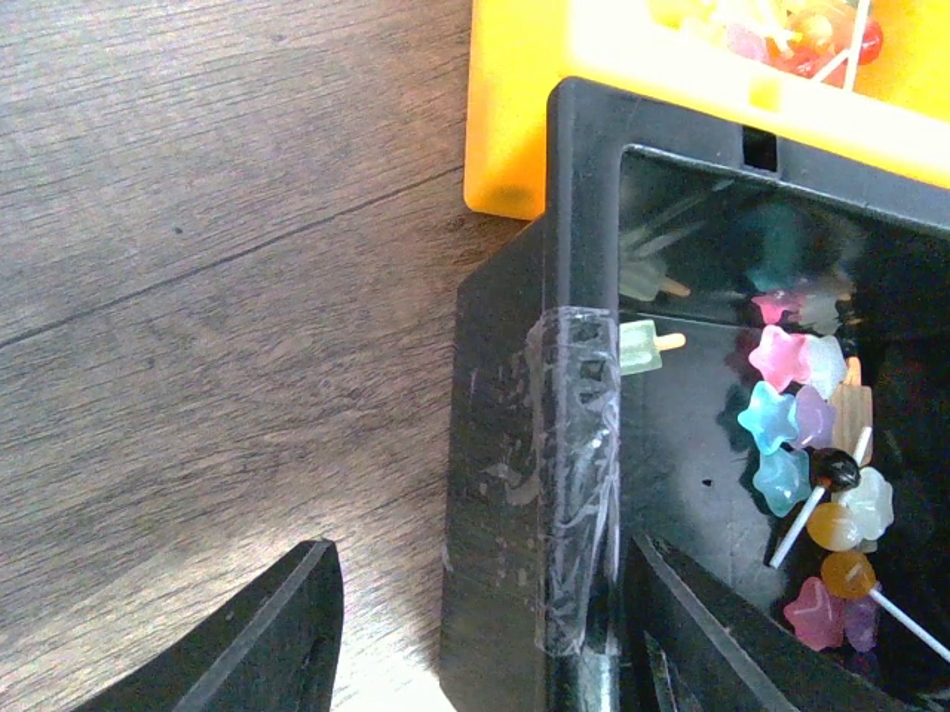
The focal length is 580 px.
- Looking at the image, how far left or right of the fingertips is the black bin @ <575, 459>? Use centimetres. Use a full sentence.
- Centering the tool tip on the black bin @ <575, 459> calls for a sideways translation of 1.1 centimetres right.
